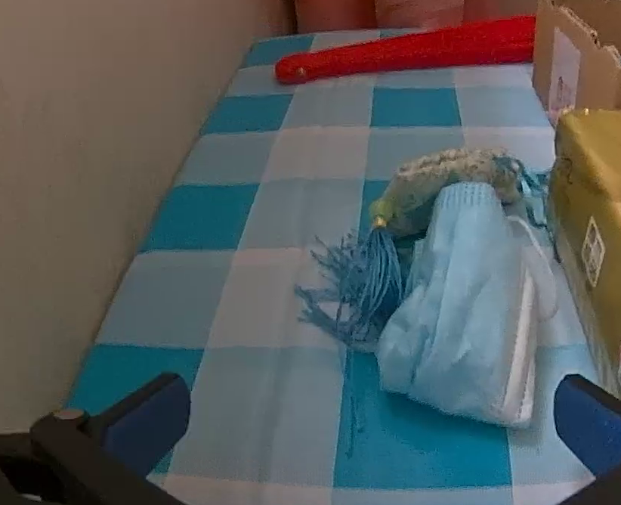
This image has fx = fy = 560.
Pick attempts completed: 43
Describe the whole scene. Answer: A table covered with a blue and white checked cloth holds a light blue face mask lying next to a small patterned item with a blue tassel. A long red object lies further back, and a cardboard box and a gold-coloured package stand on the right. Two dark gripper fingers with blue pads reach in from the bottom corners, and a plain wall is on the left.
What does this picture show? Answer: It shows a robot gripper's view of a checked tablecloth with a light blue face mask, a tasselled item, a long red object and some packaging on it.
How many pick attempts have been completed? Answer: 43 pick attempts have been completed.
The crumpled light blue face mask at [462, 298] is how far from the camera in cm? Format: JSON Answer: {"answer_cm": 17.3}
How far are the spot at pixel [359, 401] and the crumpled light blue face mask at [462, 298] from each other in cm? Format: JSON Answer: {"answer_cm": 5.0}
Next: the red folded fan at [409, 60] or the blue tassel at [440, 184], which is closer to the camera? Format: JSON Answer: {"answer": "blue tassel"}
